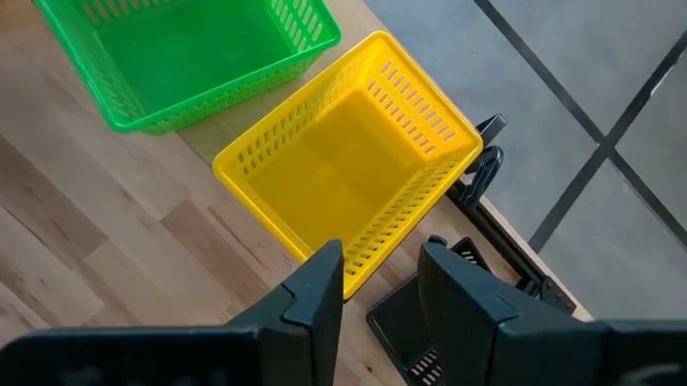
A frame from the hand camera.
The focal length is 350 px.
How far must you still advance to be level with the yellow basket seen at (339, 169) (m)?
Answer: approximately 0.173 m
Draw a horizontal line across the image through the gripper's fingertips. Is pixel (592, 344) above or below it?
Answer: below
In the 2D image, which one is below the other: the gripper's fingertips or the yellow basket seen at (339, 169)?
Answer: the gripper's fingertips
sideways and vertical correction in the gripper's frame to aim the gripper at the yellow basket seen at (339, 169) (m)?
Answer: 0.019 m left and 0.024 m down
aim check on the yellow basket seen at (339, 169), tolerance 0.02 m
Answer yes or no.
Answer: no
